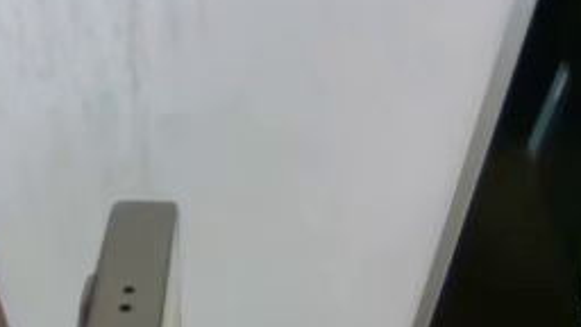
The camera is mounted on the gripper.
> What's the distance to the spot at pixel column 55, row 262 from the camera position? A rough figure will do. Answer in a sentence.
The spot at pixel column 55, row 262 lies at roughly 0.59 m from the camera.
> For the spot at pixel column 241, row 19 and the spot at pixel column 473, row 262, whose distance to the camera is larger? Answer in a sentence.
Between the spot at pixel column 241, row 19 and the spot at pixel column 473, row 262, the object deeper in the scene is the spot at pixel column 473, row 262.
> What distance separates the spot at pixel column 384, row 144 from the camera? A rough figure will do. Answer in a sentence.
The spot at pixel column 384, row 144 lies at roughly 0.50 m from the camera.
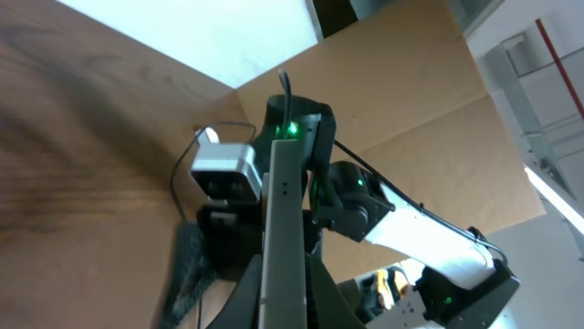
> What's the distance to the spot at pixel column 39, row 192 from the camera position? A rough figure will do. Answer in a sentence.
The spot at pixel column 39, row 192 lies at roughly 0.32 m from the camera.
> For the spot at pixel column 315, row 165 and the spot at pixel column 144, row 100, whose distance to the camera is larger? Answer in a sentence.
Between the spot at pixel column 315, row 165 and the spot at pixel column 144, row 100, the object deeper in the scene is the spot at pixel column 144, row 100.
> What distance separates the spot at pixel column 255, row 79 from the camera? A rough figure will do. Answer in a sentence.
The spot at pixel column 255, row 79 lies at roughly 1.12 m from the camera.
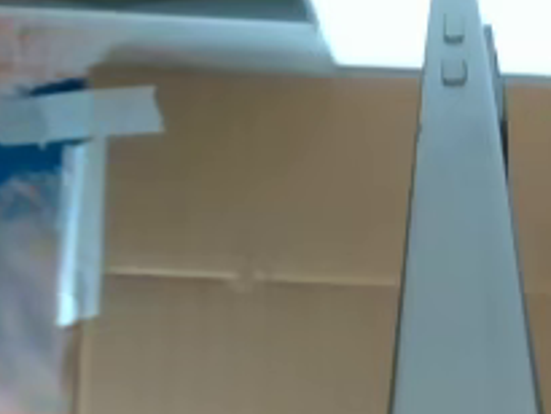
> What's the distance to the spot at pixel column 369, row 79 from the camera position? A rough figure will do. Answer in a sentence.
The spot at pixel column 369, row 79 lies at roughly 0.92 m from the camera.
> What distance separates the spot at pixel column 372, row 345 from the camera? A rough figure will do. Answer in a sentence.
The spot at pixel column 372, row 345 lies at roughly 0.88 m from the camera.
